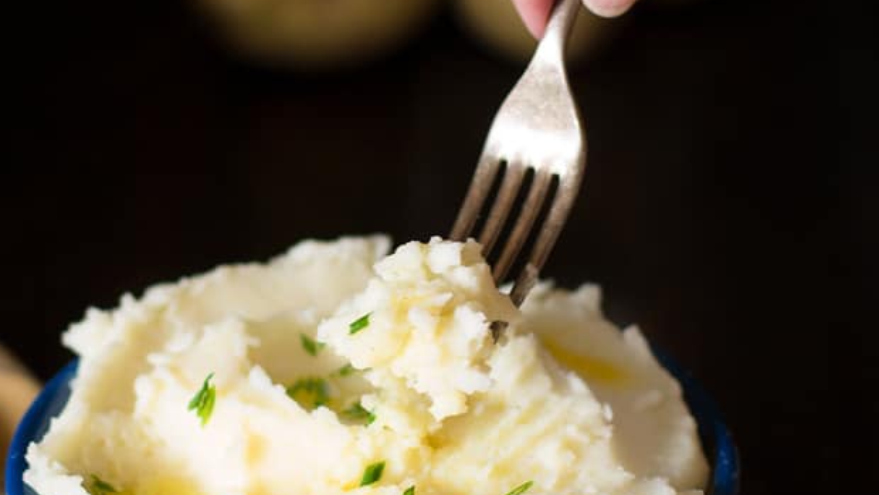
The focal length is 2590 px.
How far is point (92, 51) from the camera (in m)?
0.94
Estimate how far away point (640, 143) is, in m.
0.84
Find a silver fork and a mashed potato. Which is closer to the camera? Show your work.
Silver fork: pixel (530, 156), depth ~ 54.3 cm
Mashed potato: pixel (367, 454), depth ~ 49.2 cm
Depths: 49.2 < 54.3
Closer to the camera: mashed potato
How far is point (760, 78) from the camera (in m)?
0.90
